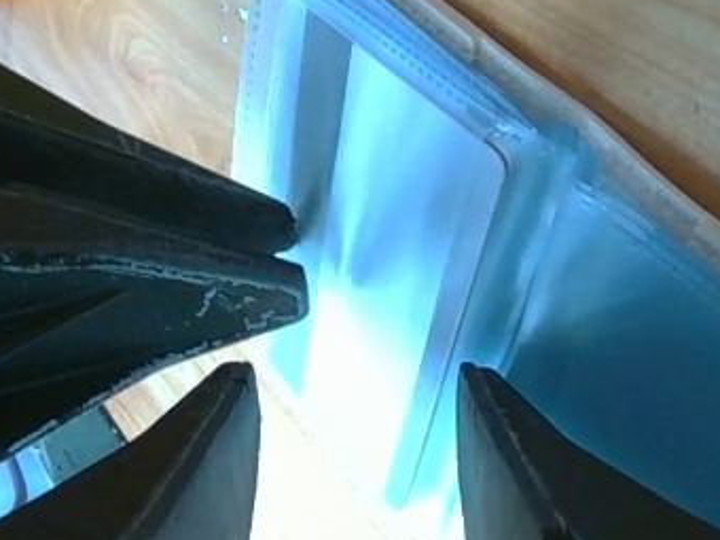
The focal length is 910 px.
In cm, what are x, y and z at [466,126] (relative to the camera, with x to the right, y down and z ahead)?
(1.6, -2.1, 13.3)

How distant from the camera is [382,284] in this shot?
0.533 ft

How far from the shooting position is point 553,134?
0.400ft

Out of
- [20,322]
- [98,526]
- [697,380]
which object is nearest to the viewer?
[98,526]

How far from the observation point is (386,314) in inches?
6.49

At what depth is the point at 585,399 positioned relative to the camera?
13.0cm

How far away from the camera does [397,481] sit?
18.9 centimetres

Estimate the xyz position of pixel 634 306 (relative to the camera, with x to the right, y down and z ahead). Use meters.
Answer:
(0.036, 0.005, 0.119)

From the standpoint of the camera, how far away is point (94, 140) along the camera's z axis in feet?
0.47

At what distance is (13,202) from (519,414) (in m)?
0.07

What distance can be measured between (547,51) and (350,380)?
0.09m

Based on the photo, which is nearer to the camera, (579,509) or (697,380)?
(579,509)

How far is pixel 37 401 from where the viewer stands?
0.15 m

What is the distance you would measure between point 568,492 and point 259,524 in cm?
19.9

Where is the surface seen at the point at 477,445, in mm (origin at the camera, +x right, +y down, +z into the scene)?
(15, 22, 116)

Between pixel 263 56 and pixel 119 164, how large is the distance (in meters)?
0.06

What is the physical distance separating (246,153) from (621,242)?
0.362ft

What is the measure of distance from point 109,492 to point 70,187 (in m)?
0.07

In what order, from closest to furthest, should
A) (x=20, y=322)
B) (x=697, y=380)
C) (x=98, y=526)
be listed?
(x=98, y=526) < (x=697, y=380) < (x=20, y=322)

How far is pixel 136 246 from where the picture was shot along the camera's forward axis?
0.448ft

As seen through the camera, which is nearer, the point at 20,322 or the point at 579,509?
the point at 579,509

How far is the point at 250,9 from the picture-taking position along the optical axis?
0.19 m
